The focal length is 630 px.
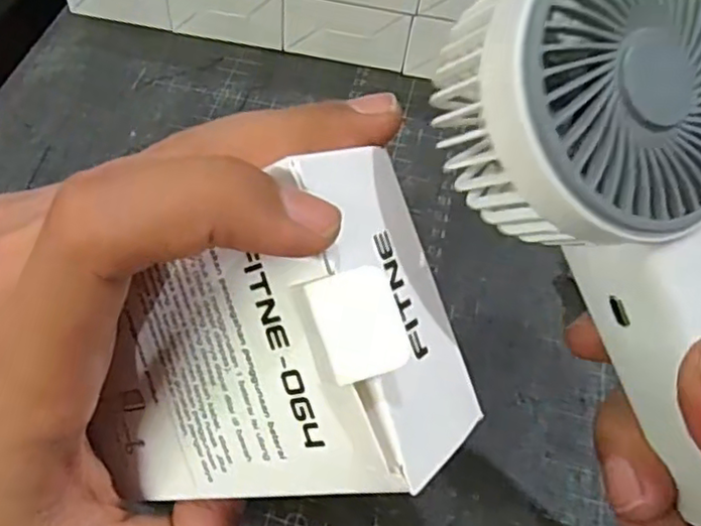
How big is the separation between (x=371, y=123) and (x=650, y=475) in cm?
10.9

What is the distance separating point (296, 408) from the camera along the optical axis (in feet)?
0.442

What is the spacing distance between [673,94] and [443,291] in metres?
0.156

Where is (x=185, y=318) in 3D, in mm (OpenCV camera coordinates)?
(-40, 13, 147)

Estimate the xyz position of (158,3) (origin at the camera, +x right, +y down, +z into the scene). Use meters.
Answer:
(-0.113, -0.153, 0.349)

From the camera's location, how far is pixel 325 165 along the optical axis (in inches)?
5.12

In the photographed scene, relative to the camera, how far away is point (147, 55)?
35.3 centimetres

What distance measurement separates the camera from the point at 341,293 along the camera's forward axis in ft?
0.392

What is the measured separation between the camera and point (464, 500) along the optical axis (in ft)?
0.786

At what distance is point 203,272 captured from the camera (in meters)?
0.140

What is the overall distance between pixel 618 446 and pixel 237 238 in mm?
122

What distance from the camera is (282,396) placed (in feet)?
0.444

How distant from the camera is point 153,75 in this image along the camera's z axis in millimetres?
343

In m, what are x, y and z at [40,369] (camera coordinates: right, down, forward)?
(-0.060, 0.020, 0.114)

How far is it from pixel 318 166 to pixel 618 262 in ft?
0.234

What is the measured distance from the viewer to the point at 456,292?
11.29 inches
